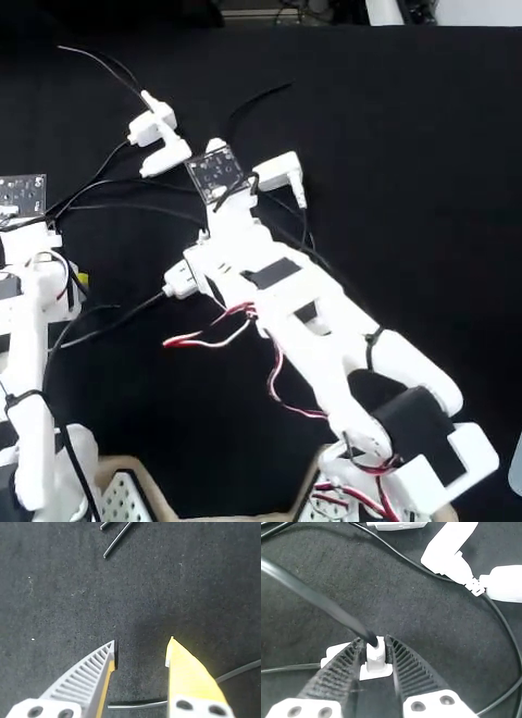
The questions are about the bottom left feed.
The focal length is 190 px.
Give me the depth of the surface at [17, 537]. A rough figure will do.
approx. 15 cm
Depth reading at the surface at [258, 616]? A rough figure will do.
approx. 14 cm
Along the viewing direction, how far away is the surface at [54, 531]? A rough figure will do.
approx. 15 cm
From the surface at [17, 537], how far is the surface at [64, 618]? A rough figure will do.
approx. 8 cm
